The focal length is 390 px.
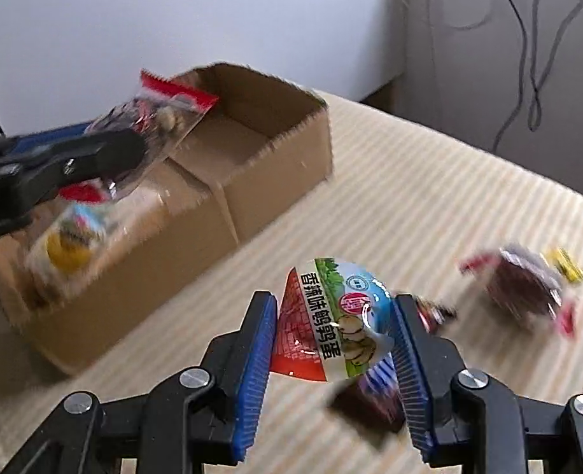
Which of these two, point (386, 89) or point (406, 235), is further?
point (386, 89)

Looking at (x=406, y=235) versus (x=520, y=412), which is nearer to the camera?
(x=520, y=412)

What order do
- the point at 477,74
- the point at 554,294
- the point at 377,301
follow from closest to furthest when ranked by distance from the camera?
the point at 377,301
the point at 554,294
the point at 477,74

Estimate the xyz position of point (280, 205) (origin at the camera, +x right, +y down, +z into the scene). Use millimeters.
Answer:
(-8, -22, 278)

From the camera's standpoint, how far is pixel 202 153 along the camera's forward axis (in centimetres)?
34.6

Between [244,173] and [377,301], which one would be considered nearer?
[377,301]

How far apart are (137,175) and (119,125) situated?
2.6 centimetres

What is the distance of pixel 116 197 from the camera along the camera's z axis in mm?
161

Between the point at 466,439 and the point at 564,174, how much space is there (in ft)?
2.067

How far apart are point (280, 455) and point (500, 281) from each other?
149mm

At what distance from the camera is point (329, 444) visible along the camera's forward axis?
17.7 cm

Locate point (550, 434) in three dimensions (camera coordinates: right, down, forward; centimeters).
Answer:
(5.2, 4.3, 6.1)

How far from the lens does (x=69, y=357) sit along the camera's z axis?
8.06 inches

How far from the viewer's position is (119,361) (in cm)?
22.3

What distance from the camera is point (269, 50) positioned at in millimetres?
447

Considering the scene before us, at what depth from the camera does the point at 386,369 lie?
0.181 metres

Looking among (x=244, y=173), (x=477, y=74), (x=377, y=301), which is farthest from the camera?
(x=477, y=74)

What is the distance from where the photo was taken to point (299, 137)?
250 mm

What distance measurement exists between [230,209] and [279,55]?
31.0cm

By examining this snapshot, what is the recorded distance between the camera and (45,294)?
0.735ft

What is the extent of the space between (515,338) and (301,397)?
0.125 metres

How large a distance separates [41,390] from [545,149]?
0.703 metres

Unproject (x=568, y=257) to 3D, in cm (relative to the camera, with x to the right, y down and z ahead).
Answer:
(18.3, 1.8, 21.5)
